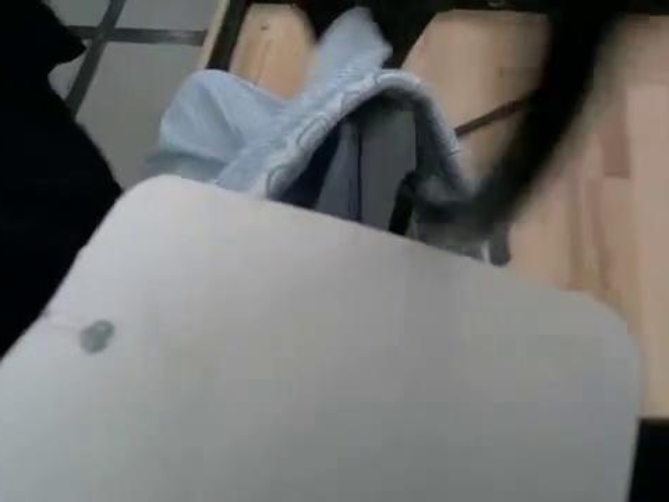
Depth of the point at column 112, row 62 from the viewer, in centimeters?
around 173 cm
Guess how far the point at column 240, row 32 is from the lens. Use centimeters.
around 58 cm
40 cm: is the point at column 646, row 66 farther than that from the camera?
yes
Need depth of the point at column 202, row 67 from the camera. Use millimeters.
around 554 mm
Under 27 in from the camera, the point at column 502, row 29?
yes
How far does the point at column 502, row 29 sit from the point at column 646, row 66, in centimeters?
around 16 cm
